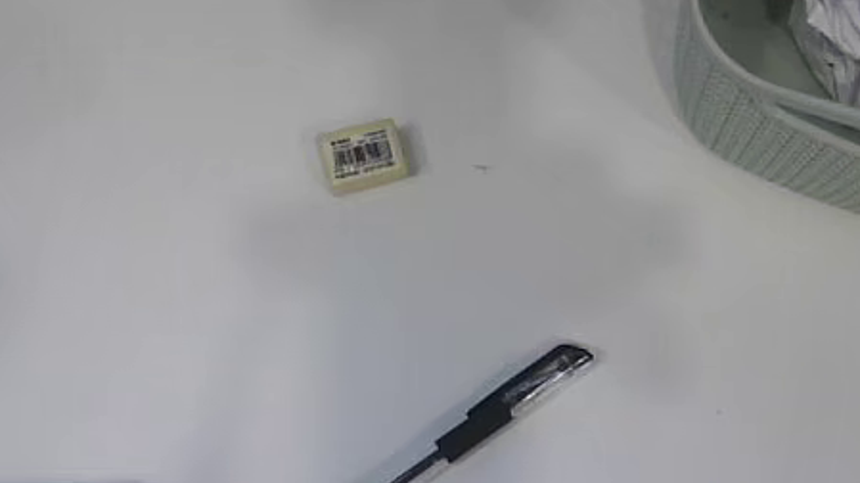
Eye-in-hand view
Question: From this photo, how wide is the eraser?
Answer: approx. 31 mm

Question: Give the 3D distance separating the basket at column 753, row 102 and the eraser at column 361, row 156.
Answer: approx. 154 mm

Question: Compare the depth of the basket and the eraser; which is closer to the camera?
Answer: the basket

